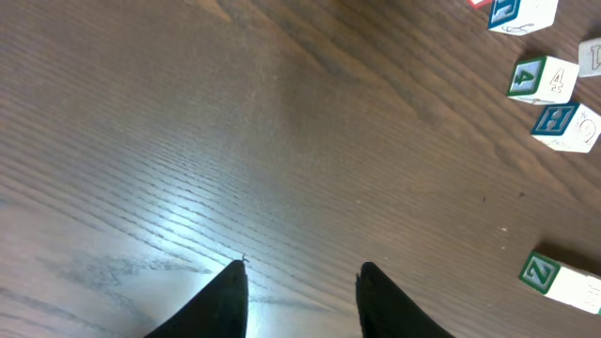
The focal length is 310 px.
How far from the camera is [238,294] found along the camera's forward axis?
8.6 cm

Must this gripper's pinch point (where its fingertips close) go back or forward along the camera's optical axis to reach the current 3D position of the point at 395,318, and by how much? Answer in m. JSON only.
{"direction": "back", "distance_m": 0.034}

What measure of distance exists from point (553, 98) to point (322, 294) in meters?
0.242

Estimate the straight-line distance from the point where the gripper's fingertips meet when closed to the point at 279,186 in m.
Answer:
0.151

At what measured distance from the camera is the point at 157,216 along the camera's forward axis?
0.766 feet

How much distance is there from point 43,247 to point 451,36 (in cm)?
35.4

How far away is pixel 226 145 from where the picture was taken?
23.2cm

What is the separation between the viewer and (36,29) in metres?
0.202

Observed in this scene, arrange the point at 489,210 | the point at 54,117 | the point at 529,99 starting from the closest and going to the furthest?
1. the point at 54,117
2. the point at 529,99
3. the point at 489,210

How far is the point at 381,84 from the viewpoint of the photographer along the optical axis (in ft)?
0.794

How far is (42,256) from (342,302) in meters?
0.239

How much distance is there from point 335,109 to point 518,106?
0.163 m

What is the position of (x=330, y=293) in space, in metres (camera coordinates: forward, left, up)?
(0.265, -0.024, -0.108)

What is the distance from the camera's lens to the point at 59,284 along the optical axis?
0.758 ft

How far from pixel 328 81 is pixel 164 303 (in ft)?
0.725

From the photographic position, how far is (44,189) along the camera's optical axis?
0.219 m

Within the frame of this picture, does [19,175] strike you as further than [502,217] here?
No

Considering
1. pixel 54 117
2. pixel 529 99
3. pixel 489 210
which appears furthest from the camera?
pixel 489 210

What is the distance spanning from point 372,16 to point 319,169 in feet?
0.409

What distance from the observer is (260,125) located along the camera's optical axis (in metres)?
0.234

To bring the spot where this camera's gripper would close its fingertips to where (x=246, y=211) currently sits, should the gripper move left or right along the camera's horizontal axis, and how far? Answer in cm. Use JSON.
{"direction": "left", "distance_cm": 4.4}

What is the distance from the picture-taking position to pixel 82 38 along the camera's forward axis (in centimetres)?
20.7

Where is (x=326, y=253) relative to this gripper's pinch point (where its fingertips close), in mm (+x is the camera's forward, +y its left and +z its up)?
(163, -21, -37)

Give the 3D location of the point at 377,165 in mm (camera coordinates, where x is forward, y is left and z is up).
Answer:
(252, -62, 3)

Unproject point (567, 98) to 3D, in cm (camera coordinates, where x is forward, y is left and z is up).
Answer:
(23.3, -20.4, 5.5)

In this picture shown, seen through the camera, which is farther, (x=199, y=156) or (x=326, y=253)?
(x=326, y=253)

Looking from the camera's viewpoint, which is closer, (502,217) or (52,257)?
(52,257)
